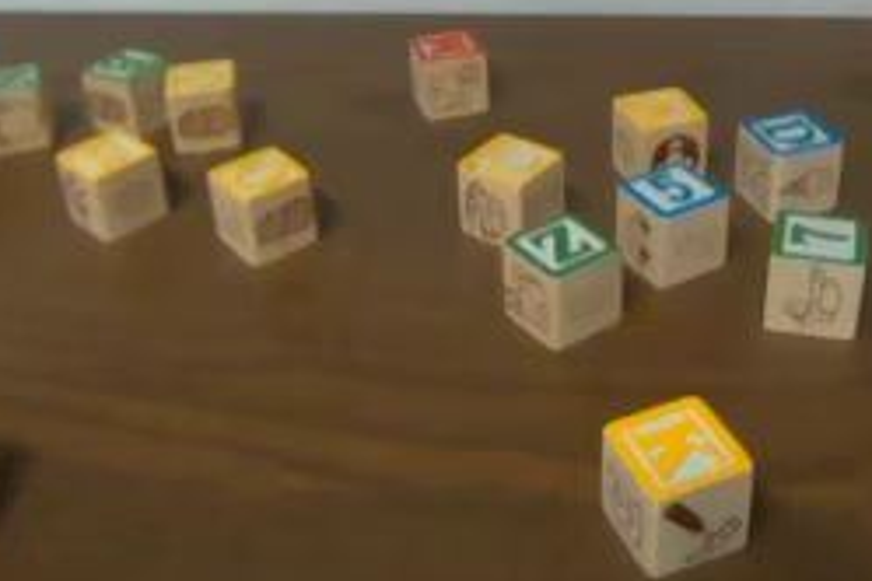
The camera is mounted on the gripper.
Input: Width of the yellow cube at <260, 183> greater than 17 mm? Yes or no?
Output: yes
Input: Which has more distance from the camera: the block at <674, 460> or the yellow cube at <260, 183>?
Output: the yellow cube
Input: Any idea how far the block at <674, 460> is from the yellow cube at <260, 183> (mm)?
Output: 198 mm
